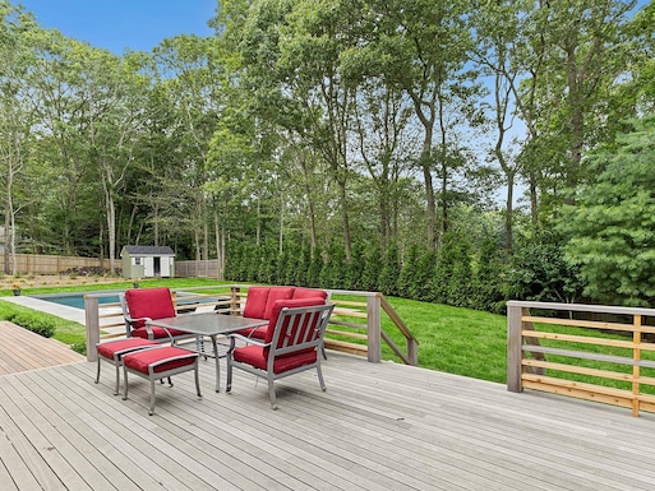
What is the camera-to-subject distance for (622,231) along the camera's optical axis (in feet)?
22.0

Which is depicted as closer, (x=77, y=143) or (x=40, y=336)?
(x=40, y=336)

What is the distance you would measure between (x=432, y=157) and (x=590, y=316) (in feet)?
21.6

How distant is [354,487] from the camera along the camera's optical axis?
6.63 ft

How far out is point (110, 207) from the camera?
22366 millimetres

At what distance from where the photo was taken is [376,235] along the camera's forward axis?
53.8 feet

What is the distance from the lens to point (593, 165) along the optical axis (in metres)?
7.40

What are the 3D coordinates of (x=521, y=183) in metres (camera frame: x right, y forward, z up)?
(6.30, 12.23, 2.02)

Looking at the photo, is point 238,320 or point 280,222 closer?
point 238,320

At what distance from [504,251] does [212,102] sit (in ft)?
55.7

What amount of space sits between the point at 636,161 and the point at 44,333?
10.8 meters

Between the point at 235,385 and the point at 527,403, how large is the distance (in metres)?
2.69

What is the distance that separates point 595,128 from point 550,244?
3.48 meters

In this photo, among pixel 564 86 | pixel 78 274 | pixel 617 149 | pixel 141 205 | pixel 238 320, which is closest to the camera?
pixel 238 320

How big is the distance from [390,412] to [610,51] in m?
11.4

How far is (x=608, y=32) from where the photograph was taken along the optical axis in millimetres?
9106

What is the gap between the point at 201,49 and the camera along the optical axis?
64.0 feet

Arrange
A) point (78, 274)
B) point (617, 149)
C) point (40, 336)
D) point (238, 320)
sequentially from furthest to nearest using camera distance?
point (78, 274), point (617, 149), point (40, 336), point (238, 320)

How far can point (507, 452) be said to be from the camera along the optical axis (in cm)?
237

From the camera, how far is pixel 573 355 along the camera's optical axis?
10.2ft

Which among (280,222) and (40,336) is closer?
(40,336)

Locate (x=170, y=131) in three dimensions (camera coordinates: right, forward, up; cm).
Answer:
(-938, 2289, 678)

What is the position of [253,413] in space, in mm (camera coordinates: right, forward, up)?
(-601, 3054, -1372)
